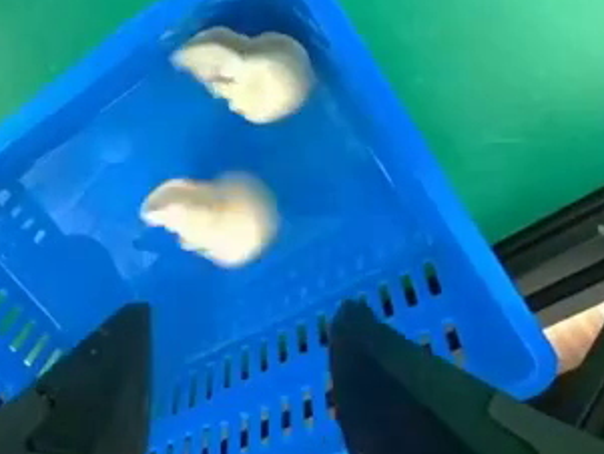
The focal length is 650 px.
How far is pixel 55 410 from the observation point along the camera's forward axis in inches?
2.55

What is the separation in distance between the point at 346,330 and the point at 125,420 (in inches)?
1.44

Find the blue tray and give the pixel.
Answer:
(41, 260)

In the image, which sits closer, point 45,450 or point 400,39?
point 45,450

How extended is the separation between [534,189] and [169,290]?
134 mm

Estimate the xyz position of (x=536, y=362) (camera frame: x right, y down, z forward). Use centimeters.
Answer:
(5.1, 3.0, 15.8)

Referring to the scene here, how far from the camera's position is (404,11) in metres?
0.213

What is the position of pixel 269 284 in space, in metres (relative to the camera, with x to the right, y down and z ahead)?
(-0.013, 0.021, 0.243)

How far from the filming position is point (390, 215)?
0.755 feet

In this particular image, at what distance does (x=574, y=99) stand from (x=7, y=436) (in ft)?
0.692

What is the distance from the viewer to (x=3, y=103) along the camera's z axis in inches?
8.90

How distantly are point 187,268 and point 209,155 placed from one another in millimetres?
46

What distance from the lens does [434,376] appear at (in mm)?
82

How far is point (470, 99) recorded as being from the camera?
0.742 feet

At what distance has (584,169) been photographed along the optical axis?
0.237 m

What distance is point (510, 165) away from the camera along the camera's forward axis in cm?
23.7

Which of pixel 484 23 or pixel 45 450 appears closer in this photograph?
pixel 45 450
